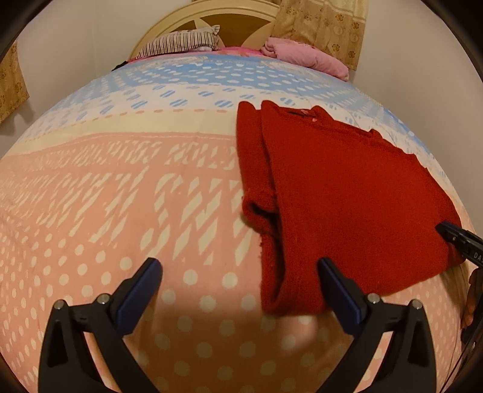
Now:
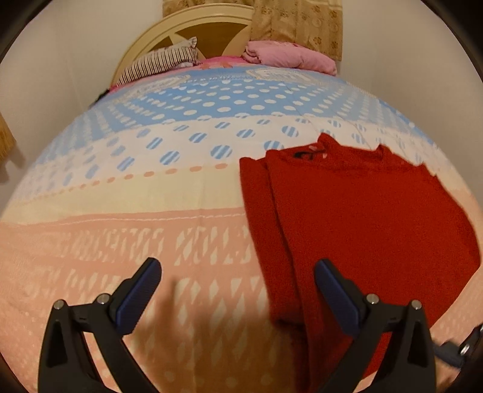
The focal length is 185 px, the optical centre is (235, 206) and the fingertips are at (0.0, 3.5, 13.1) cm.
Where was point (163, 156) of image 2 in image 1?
[173, 101]
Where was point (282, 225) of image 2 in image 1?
[266, 148]
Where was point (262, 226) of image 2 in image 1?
[248, 148]
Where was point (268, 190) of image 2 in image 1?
[258, 126]
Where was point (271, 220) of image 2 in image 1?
[257, 144]
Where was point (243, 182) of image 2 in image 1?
[238, 119]
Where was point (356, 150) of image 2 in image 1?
[346, 125]
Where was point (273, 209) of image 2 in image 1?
[260, 138]
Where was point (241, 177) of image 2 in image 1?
[237, 114]
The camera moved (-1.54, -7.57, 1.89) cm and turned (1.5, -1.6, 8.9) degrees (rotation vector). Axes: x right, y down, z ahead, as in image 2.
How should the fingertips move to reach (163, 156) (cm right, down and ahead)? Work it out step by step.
In image 1: (173, 101)
Lens distortion: too large to triangulate
Depth: about 24.6 cm
Right of the camera: about -10.4 cm
Down from the camera: about -7.2 cm
Offset = (right, down, depth) - fingertips = (-10.4, -7.2, 24.6) - (0.0, 3.5, 13.1) = (-10.4, -10.7, 11.5) cm
Between the fingers? no
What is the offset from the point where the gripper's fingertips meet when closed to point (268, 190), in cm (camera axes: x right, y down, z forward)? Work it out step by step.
In image 1: (258, 126)
Lens distortion: too large to triangulate
Depth: about 17.8 cm
Right of the camera = (x - centre x) * depth / focal length = (268 - 235) * 17.8 / 185 = 3.2 cm
Down from the camera = (y - centre y) * depth / focal length = (190 - 206) * 17.8 / 185 = -1.5 cm
Offset = (right, down, depth) - fingertips = (3.2, -1.5, 17.8) - (0.0, 3.5, 13.1) = (3.2, -5.0, 4.7) cm
Between the fingers? no
